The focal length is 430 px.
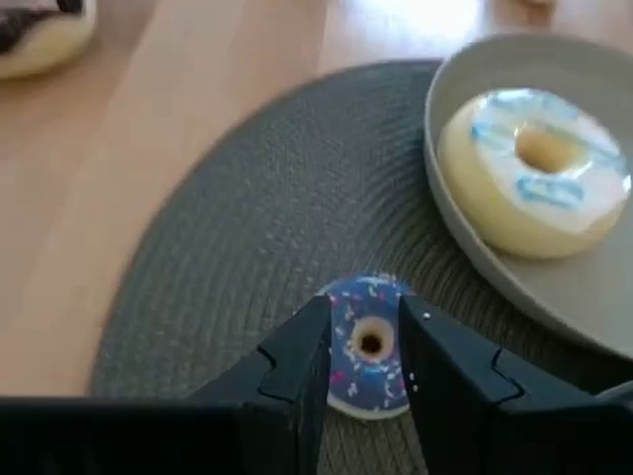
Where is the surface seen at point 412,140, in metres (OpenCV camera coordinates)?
(0.049, -0.050, 0.219)

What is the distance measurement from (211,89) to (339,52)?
80 millimetres

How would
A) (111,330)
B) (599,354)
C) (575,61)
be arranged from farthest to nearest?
(575,61)
(599,354)
(111,330)

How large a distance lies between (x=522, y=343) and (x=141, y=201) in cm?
16.6

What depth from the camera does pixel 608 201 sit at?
0.169 m

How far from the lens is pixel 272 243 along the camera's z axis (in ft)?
0.575

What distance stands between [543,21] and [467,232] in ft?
0.762

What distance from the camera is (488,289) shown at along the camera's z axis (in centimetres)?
18.0

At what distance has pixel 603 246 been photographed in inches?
7.84

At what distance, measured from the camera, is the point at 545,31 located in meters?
0.299

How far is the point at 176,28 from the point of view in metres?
0.237

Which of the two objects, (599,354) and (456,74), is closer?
(599,354)

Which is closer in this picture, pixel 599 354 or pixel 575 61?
pixel 599 354

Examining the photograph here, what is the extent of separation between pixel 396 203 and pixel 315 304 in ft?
0.357

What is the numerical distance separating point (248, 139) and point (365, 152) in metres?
0.057

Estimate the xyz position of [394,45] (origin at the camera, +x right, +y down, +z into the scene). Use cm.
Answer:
(4.8, -11.7, 26.1)

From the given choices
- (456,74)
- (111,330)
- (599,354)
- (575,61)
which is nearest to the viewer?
(111,330)

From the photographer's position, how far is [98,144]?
0.189 m

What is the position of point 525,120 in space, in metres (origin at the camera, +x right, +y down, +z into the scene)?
(0.094, -0.052, 0.188)

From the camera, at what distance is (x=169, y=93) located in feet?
0.693

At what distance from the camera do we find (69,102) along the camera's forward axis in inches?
7.81

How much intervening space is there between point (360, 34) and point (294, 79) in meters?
0.063

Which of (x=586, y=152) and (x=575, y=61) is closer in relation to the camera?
(x=586, y=152)
